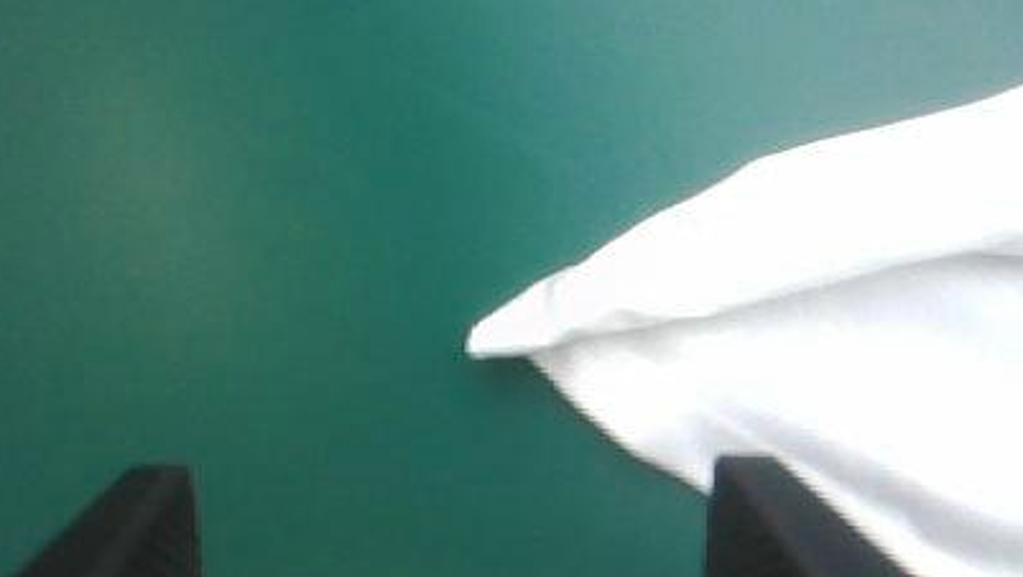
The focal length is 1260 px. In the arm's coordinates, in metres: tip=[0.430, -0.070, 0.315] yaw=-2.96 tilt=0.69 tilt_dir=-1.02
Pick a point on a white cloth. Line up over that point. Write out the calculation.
White cloth: pixel (980, 317)
Going straight down, the gripper lands at: (703, 557)
Error right in the image ≈ 0.073 m
Error up in the image ≈ 0.057 m
Image right, in the arm's axes = (cos(yaw), sin(yaw)) = (cos(-2.96), sin(-2.96)) = (-0.984, -0.181)
Image up, in the arm's axes = (-sin(yaw), cos(yaw)) = (0.181, -0.984)
Move = error right × image right + error up × image up = 0.073 × (-0.984, -0.181) + 0.057 × (0.181, -0.984) = (-0.062, -0.069) m
Goal = tip + move = (0.430, -0.070) + (-0.062, -0.069) = (0.368, -0.139) m
Length of the move = √((-0.062)² + (-0.069)²) = 0.093 m
Lined up to begin with (within 0.02 m)? 0.093 ≥ 0.02, so no
